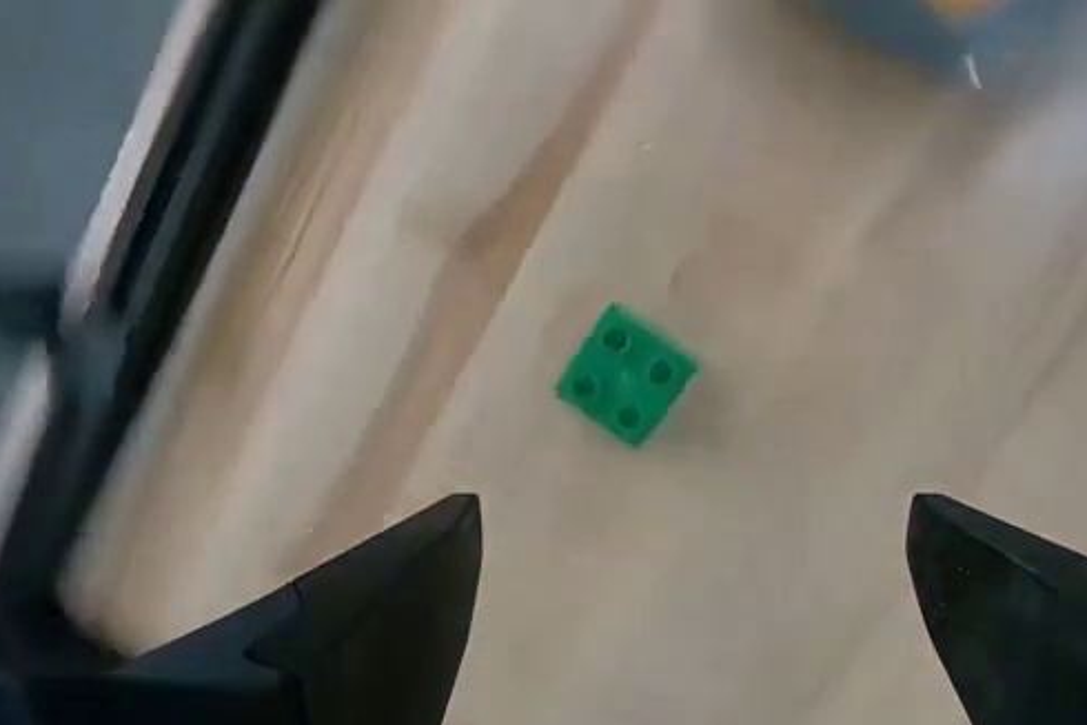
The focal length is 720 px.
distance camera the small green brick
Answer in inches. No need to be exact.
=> Roughly 8 inches.
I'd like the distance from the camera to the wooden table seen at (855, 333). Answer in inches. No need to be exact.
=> Roughly 9 inches.
